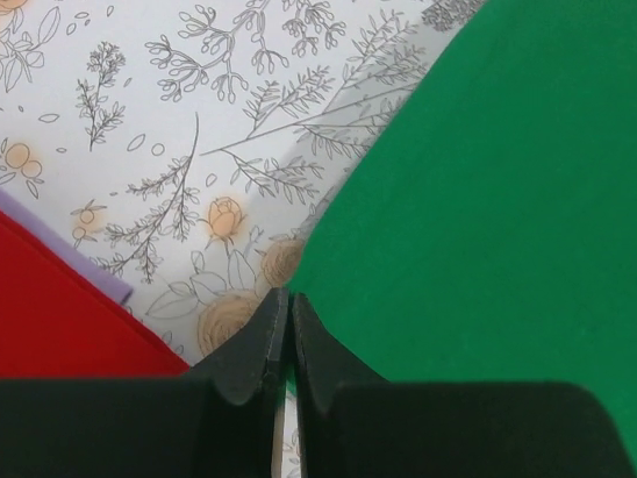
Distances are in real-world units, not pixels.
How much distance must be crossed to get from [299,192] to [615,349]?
0.540 ft

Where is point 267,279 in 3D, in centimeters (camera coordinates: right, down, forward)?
(-2.5, 2.0, 22.2)

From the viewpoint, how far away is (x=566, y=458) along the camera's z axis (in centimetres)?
3.1

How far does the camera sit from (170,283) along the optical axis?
0.713 feet

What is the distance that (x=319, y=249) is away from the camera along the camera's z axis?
217 millimetres

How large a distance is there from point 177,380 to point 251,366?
2.04 inches

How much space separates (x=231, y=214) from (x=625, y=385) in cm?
20.0

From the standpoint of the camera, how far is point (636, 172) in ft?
0.734

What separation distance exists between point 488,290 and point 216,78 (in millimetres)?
168

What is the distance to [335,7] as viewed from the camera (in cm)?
23.6

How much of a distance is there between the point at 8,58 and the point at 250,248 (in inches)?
6.08

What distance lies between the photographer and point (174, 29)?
8.96 inches

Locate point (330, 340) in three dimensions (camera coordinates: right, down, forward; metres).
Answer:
(0.003, 0.022, 0.099)

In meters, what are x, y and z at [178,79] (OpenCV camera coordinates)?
(-0.070, -0.080, 0.226)

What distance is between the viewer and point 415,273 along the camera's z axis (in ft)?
0.707

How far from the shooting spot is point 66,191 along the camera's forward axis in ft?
0.709

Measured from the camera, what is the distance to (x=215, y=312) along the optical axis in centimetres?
21.8

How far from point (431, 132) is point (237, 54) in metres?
0.104
